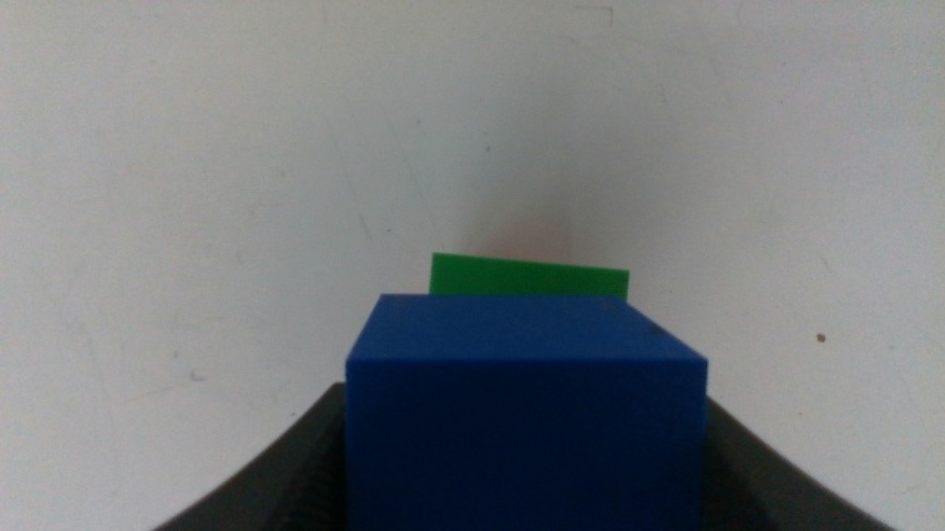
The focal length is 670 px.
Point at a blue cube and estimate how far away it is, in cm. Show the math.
Location: (526, 413)
Edge pixels: (346, 413), (705, 413)
Size in the image = 705 - 346 = 359 px
Actual size ≈ 5.5 cm
Depth = focal length * actual size / size in the image = 670 * 5.5 / 359 = 10.3 cm
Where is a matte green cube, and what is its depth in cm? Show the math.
Location: (464, 275)
Edge pixels: (432, 274), (628, 278)
Size in the image = sqrt((628 - 432)^2 + (278 - 274)^2) = 196 px
Actual size ≈ 5.1 cm
Depth = focal length * actual size / size in the image = 670 * 5.1 / 196 = 17.4 cm
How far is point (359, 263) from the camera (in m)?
0.26
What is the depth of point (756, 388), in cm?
26.3
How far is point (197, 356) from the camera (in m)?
0.25
